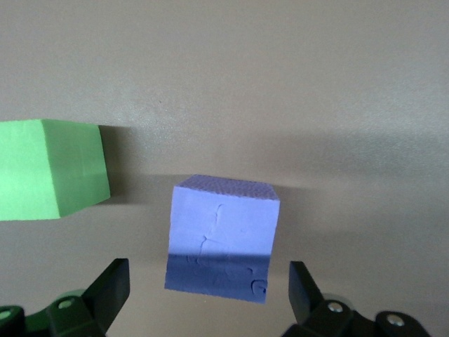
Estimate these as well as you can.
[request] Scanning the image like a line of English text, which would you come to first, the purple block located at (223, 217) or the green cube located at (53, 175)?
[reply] The green cube
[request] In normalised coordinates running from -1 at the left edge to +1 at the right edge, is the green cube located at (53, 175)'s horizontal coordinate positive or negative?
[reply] Negative
